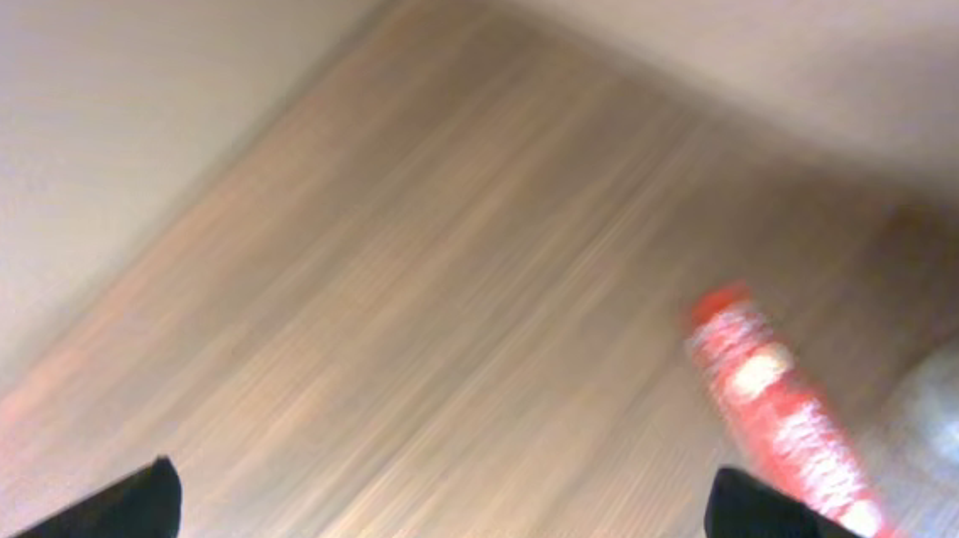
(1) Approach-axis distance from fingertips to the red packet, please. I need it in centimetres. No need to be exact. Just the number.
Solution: 16
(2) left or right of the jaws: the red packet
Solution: right
